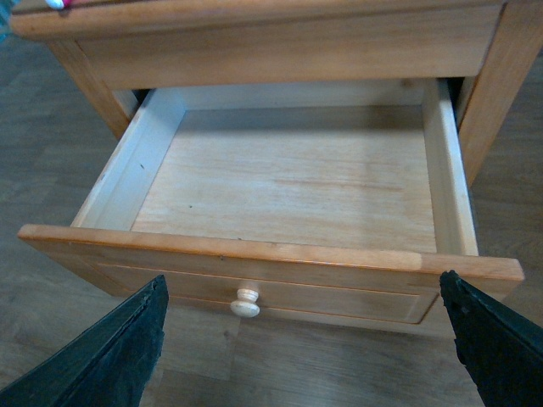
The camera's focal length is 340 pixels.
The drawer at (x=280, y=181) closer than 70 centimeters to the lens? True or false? True.
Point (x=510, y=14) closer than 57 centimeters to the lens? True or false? True.
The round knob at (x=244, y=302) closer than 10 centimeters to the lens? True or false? False.
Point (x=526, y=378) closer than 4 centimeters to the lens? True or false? False.
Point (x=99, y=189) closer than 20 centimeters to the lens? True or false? False.
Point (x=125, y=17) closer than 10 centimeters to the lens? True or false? False.
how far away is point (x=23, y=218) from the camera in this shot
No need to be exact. I'd estimate 87 centimeters.
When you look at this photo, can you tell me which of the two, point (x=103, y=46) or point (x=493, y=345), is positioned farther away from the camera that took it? Point (x=103, y=46) is further.
